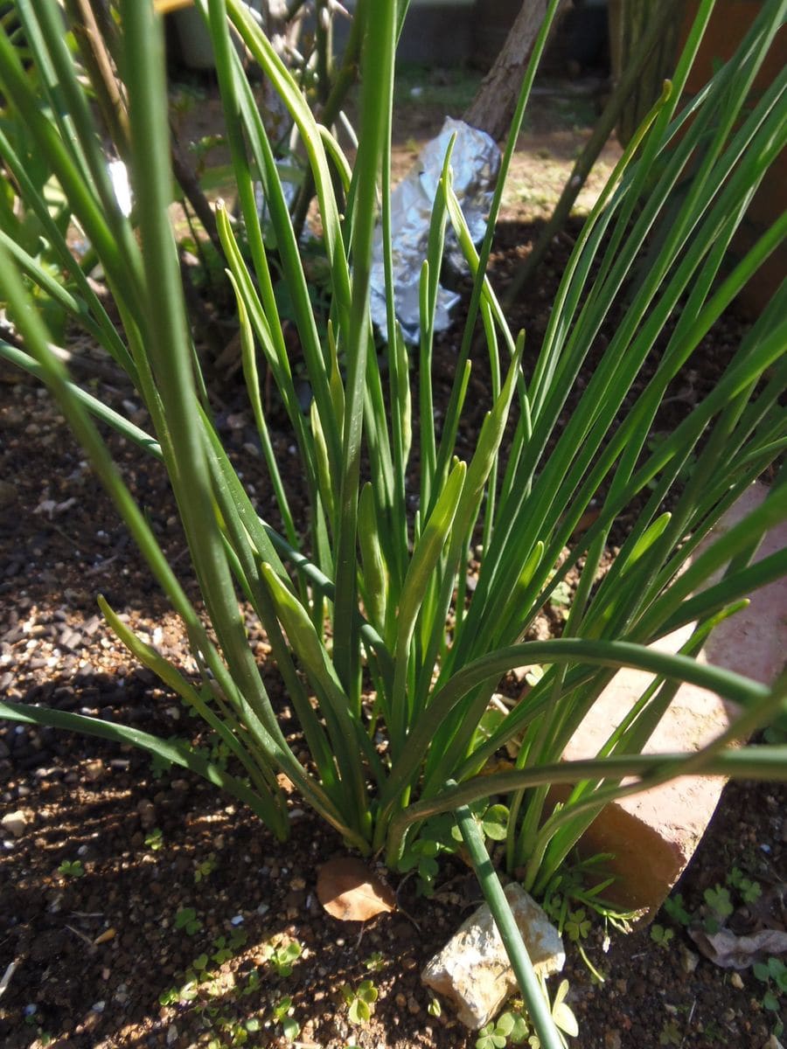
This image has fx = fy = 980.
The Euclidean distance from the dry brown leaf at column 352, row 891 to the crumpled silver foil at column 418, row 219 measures 564 mm.
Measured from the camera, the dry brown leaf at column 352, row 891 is 484 mm away.
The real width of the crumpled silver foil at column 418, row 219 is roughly 80 mm.
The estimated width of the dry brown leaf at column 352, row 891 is 31 mm.
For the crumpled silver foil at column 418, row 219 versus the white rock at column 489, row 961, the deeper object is the crumpled silver foil.
